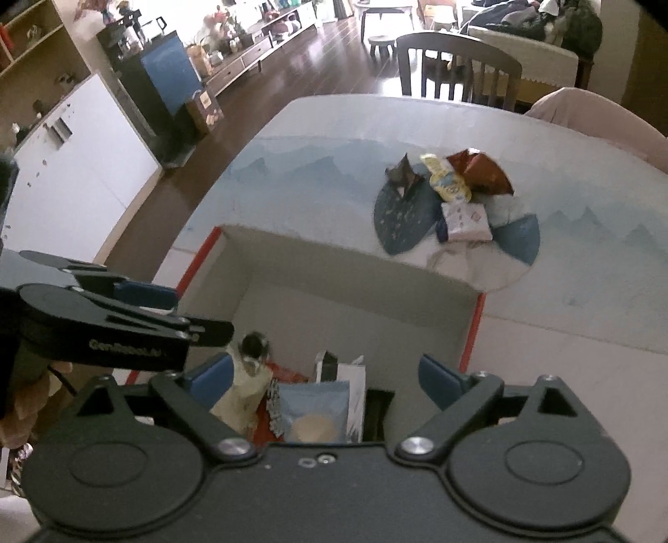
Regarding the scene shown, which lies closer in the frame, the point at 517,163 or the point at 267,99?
the point at 517,163

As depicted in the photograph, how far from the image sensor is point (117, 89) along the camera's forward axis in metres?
1.321

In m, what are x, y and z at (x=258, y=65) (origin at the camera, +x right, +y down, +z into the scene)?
(-0.714, -2.169, 2.456)

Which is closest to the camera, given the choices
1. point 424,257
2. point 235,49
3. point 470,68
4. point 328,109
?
point 424,257

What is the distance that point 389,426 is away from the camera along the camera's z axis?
28.0cm

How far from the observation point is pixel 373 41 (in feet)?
7.082

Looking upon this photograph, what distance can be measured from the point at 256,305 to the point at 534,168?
1.578 feet

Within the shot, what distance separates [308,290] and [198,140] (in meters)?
2.221

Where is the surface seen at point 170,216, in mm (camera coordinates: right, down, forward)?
(-957, -406, 1652)

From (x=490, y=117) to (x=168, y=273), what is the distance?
2.124 ft

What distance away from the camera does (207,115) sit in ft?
6.350

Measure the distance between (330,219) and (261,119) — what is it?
2026 mm

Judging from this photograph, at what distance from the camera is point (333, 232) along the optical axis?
0.415 meters

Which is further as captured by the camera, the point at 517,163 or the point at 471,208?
the point at 517,163

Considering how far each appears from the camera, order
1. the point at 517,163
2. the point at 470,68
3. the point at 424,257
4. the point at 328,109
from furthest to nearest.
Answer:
the point at 470,68, the point at 328,109, the point at 517,163, the point at 424,257

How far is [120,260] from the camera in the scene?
1580 mm

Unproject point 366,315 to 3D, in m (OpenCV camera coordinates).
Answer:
(0.040, 0.035, 0.341)

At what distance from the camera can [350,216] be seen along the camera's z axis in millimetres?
422

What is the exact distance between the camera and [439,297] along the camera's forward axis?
0.257m

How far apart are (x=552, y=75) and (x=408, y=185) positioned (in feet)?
5.696

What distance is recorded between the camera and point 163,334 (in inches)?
4.94

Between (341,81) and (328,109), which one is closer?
(328,109)

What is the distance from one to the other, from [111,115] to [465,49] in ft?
6.183
